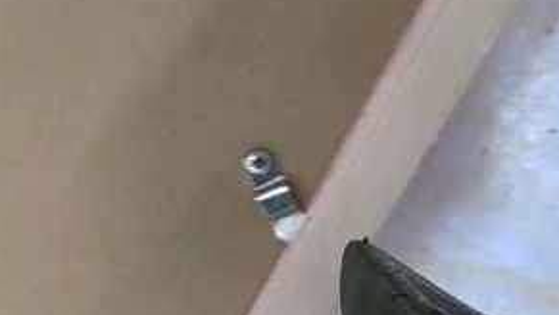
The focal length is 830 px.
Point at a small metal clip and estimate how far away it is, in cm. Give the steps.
Pixel: (271, 194)
Endpoints: (252, 150), (294, 234)
Apparent size = √((294 − 252)² + (234 − 150)²) = 94 px
Real size ≈ 2.2 cm
Distance from the camera = focal length × real size / apparent size = 830 × 2.2 / 94 = 19.4 cm
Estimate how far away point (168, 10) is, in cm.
19.4
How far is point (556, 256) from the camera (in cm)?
18.7
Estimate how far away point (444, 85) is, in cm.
17.7
